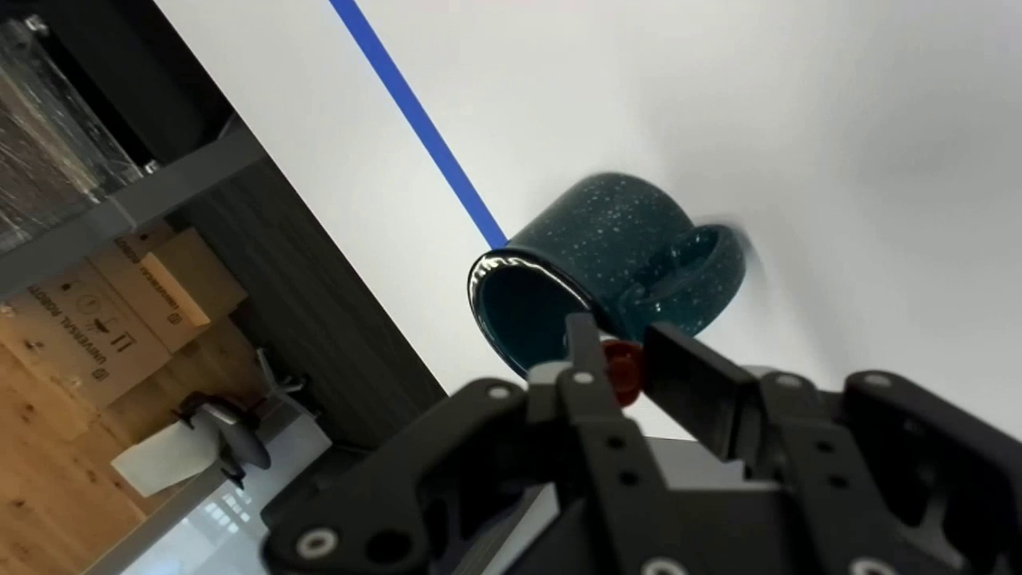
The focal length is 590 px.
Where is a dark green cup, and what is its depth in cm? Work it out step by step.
Pixel: (612, 258)
Endpoints: (469, 296), (734, 233)
Span in pixels = √((734 − 469)² + (296 − 233)²) = 272 px
Actual span ≈ 13.9 cm
Depth = focal length × actual span / span in pixels = 590 × 13.9 / 272 = 30.2 cm
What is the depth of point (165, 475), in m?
3.509
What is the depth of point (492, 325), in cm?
31.8
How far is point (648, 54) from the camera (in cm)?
27.6
